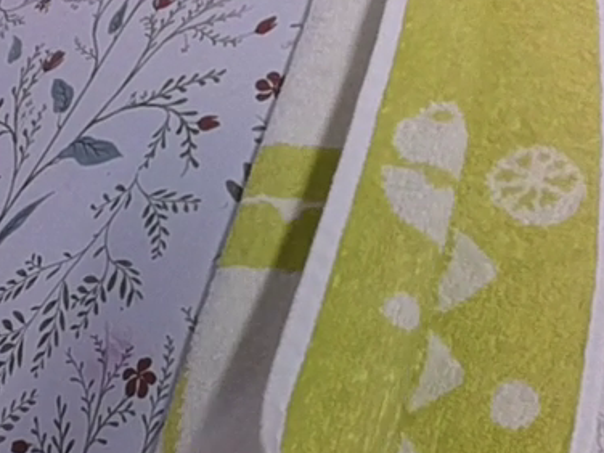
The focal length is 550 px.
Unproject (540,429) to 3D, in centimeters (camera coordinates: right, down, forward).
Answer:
(7.0, 5.7, 14.0)

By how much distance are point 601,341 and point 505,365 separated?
3.1 cm

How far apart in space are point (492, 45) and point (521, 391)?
0.128 m

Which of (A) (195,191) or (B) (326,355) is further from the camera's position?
(A) (195,191)

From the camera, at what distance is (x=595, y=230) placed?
0.525 feet

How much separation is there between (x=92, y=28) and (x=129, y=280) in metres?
0.169

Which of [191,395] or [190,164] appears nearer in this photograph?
[191,395]

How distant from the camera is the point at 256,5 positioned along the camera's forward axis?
0.251 meters

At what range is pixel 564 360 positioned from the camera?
0.147m

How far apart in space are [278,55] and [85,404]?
16.3cm

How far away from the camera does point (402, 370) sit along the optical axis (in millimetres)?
153

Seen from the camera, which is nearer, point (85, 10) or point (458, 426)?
point (458, 426)

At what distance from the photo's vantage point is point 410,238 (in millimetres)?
163

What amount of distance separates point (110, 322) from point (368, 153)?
11.4 cm

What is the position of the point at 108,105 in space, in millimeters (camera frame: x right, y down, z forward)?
(-93, -60, 251)

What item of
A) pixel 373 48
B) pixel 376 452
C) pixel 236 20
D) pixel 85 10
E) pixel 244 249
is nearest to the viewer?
pixel 376 452

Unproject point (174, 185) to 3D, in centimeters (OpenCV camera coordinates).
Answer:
(-5.1, -1.7, 21.7)

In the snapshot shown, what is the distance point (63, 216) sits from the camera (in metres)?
0.229

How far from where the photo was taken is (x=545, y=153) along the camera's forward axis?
0.577 ft

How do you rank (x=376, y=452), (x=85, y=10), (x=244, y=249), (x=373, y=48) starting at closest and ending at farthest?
(x=376, y=452) < (x=244, y=249) < (x=373, y=48) < (x=85, y=10)

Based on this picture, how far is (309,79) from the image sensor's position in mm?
199

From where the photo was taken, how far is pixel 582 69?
0.606 ft

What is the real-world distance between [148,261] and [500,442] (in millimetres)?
141
